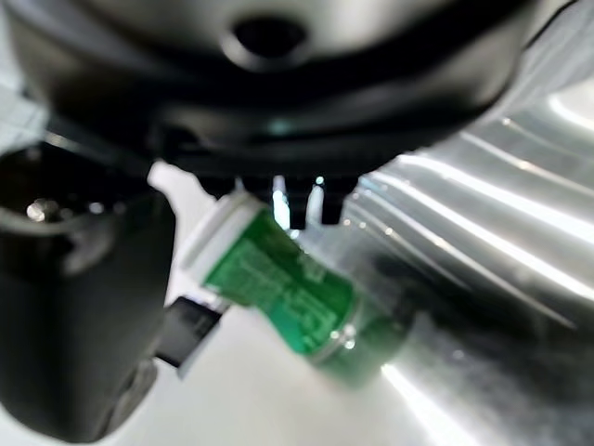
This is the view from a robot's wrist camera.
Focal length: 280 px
1. Given the spot at (112, 208) and the spot at (525, 323), return the one closer to the camera.
The spot at (112, 208)
2. Between the spot at (87, 373) and the spot at (288, 423), how far is it?
9.6 centimeters
3. depth from camera for the spot at (248, 383)
20.4 centimeters
